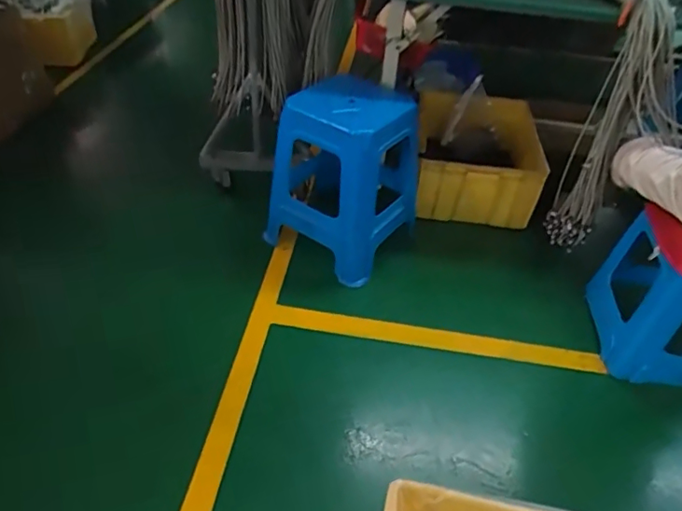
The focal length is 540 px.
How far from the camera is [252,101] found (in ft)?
5.619

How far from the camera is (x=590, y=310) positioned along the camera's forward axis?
1.580 meters

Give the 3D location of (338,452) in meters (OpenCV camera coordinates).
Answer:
(-0.006, 0.430, 1.177)

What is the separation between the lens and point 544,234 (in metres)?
1.681

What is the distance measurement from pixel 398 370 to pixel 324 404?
216mm

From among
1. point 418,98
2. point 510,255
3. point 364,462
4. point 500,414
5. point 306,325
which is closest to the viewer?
point 364,462

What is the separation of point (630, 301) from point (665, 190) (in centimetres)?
35.4

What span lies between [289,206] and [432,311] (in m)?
0.525

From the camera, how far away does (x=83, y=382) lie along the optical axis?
1.781 meters

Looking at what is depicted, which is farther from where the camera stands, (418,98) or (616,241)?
(418,98)

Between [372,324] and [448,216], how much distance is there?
0.516 m

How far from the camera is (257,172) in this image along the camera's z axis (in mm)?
1848

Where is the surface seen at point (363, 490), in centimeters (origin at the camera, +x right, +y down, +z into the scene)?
(4.6, 48.7, 111.7)

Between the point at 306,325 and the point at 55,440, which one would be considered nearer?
the point at 306,325

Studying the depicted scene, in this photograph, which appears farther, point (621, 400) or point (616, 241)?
point (616, 241)

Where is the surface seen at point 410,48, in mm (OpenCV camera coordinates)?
(199, -600, 1561)

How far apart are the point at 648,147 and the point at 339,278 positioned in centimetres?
88.0

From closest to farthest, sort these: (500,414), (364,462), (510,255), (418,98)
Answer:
(364,462), (500,414), (510,255), (418,98)

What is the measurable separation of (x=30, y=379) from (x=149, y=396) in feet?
1.248

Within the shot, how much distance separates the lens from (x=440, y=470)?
45.74 inches

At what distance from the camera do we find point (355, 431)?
3.977ft

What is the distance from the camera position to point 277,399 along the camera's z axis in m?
1.335

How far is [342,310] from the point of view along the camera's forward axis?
1.516 m
